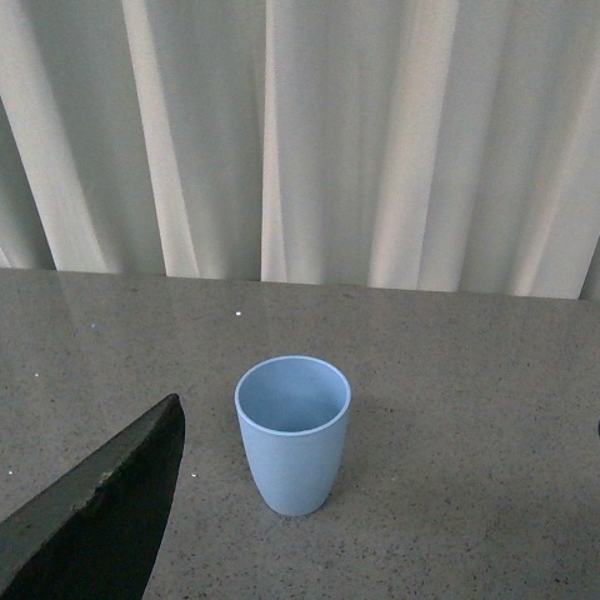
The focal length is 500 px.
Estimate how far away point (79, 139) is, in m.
0.582
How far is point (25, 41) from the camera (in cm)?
51.1
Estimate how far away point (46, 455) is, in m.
0.422
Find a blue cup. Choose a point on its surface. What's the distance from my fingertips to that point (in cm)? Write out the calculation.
Where the fingertips would meet: at (384, 412), depth: about 10.2 cm
Blue cup: at (293, 399), depth: about 39.5 cm
Ahead = object depth - fingertip depth = 39.5 - 10.2 = 29.3 cm
Right of the fingertips: about -4.7 cm
Down from the fingertips: about 5.1 cm
Total distance = sqrt(ahead^2 + right^2 + down^2) = sqrt(29.3^2 + (-4.7)^2 + 5.1^2) = 30.1 cm
